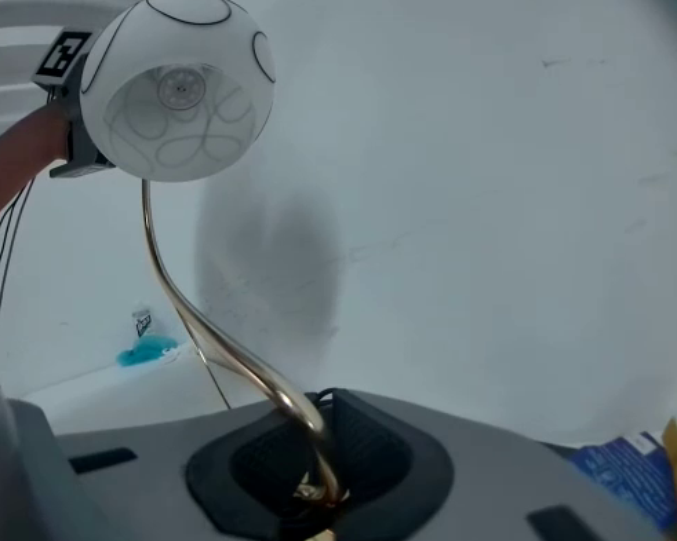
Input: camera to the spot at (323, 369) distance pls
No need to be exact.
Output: 0.23m
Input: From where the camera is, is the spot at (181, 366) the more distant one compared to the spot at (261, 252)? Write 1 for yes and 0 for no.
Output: 1
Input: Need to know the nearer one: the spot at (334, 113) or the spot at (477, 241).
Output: The spot at (477, 241)
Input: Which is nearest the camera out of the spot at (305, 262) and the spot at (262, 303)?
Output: The spot at (305, 262)
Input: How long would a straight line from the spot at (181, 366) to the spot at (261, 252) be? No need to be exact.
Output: 0.40m
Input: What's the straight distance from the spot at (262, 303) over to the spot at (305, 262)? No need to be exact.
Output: 0.10m
